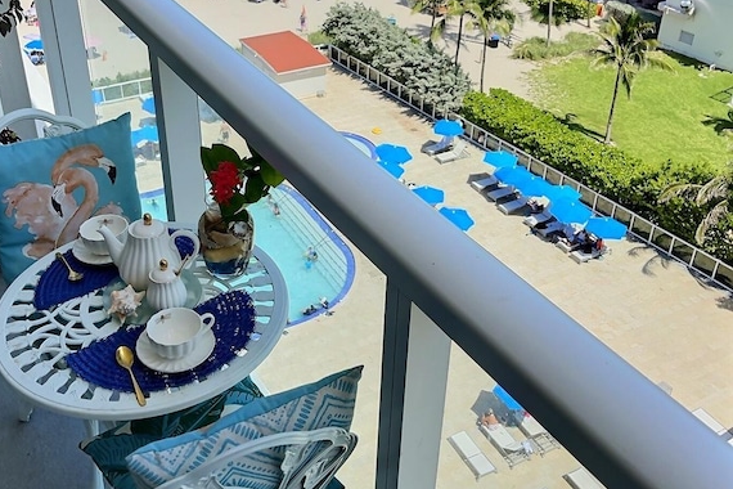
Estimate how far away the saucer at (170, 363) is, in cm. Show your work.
Edges: (135, 351), (214, 348)
Actual size ≈ 11.3 cm
Apparent size = √((214 - 135)² + (351 - 348)²) = 79 px
Focal length ≈ 770 px
Distance = focal length · actual size / apparent size = 770 · 11.3 / 79 = 110.1 cm
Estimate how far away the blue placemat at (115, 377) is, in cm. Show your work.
Edges: (71, 372), (255, 311)
Actual size ≈ 28.3 cm
Apparent size = √((255 - 71)² + (372 - 311)²) = 194 px
Distance = focal length · actual size / apparent size = 770 · 28.3 / 194 = 112.3 cm
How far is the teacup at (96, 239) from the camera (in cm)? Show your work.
Edges: (124, 216), (91, 261)
Actual size ≈ 9.5 cm
Apparent size = √((124 - 91)² + (261 - 216)²) = 56 px
Distance = focal length · actual size / apparent size = 770 · 9.5 / 56 = 130.6 cm
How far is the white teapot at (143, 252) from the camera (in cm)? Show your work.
Edges: (118, 271), (196, 235)
Actual size ≈ 13.4 cm
Apparent size = √((196 - 118)² + (271 - 235)²) = 86 px
Distance = focal length · actual size / apparent size = 770 · 13.4 / 86 = 120.0 cm
